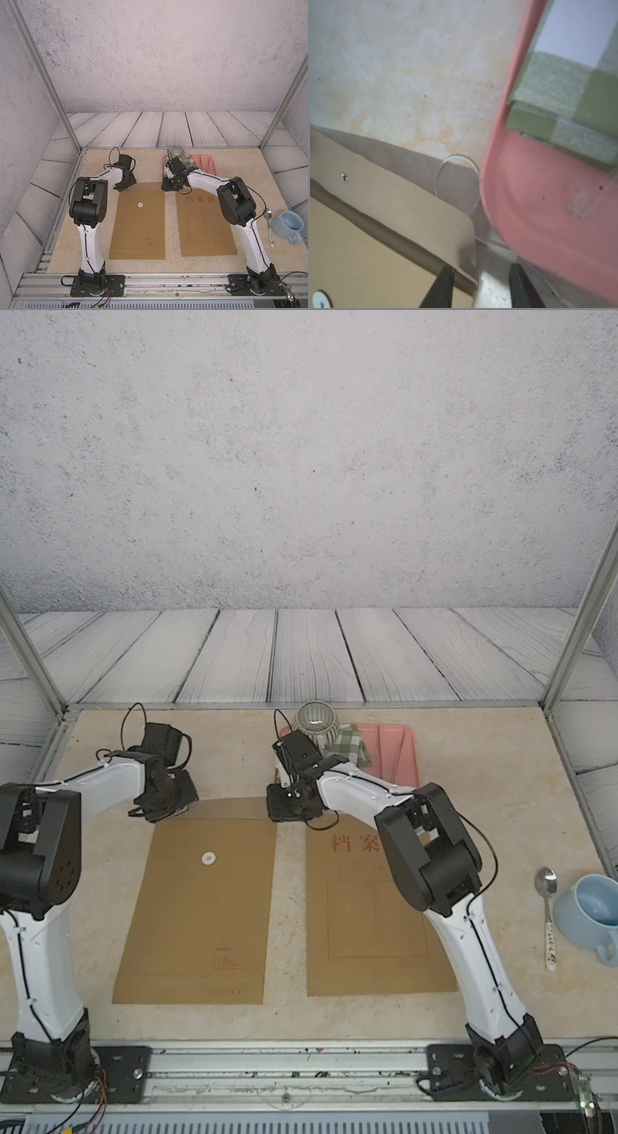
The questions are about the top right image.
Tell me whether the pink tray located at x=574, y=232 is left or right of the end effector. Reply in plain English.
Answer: Easy: right.
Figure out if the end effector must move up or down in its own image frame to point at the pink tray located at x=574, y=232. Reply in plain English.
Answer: It has to go up to point at the pink tray located at x=574, y=232.
